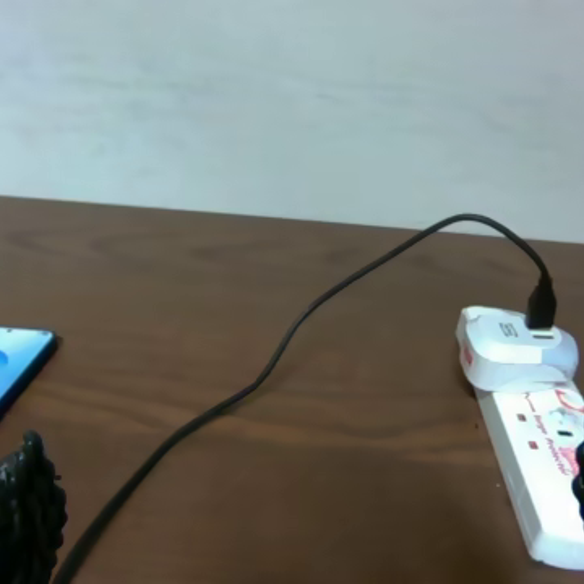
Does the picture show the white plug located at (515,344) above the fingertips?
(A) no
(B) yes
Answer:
(B) yes
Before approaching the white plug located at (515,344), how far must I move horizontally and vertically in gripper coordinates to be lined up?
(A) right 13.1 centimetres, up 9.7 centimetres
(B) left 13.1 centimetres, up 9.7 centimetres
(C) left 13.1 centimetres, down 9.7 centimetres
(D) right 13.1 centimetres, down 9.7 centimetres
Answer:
(D) right 13.1 centimetres, down 9.7 centimetres
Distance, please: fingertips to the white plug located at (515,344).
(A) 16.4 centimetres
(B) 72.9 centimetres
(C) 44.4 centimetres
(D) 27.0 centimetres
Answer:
(D) 27.0 centimetres
